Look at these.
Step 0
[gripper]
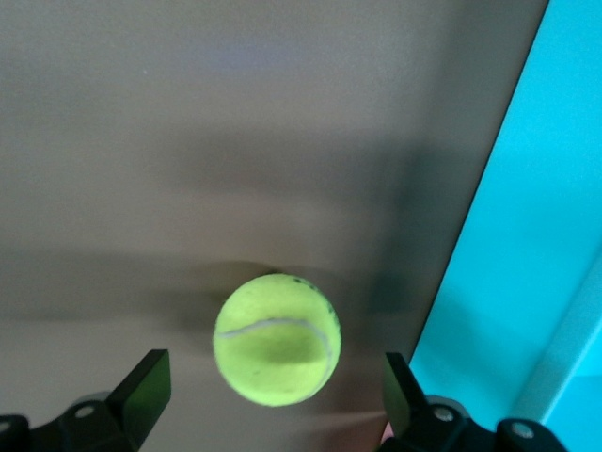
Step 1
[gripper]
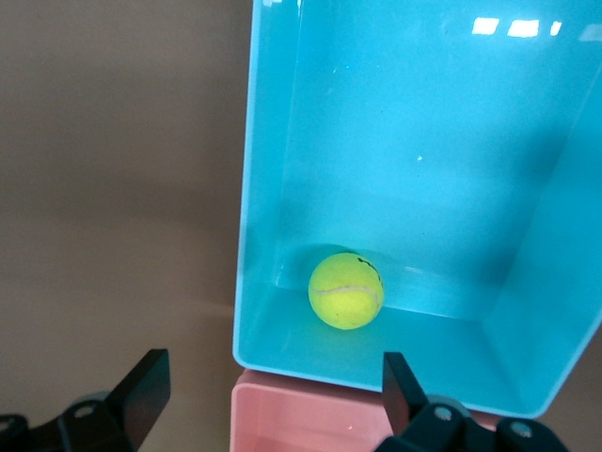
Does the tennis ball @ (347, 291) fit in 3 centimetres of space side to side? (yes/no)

no

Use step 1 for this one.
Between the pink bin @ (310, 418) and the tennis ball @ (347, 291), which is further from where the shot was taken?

the pink bin

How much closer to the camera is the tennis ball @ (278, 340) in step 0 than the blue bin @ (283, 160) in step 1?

13.5 centimetres

